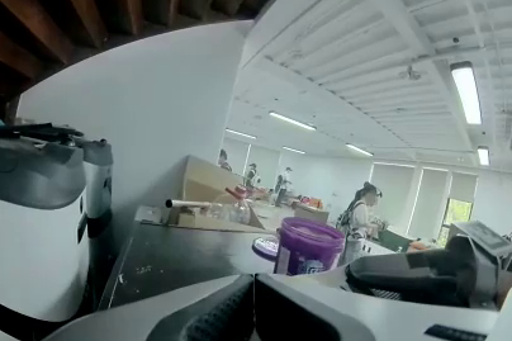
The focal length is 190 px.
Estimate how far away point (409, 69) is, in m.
1.253
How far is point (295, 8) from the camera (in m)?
1.111
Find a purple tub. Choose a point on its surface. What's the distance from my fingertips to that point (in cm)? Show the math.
Where the fingertips would meet: pixel (264, 271), depth ~ 11.0 cm
Purple tub: pixel (309, 244), depth ~ 38.7 cm
Ahead = object depth - fingertip depth = 38.7 - 11.0 = 27.7 cm
Right of the fingertips ~ 11.6 cm
Down from the fingertips ~ 7.6 cm
Straight-line distance = sqrt(ahead**2 + right**2 + down**2) = sqrt(27.7**2 + 11.6**2 + 7.6**2) = 31.0 cm
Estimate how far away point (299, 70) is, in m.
2.427
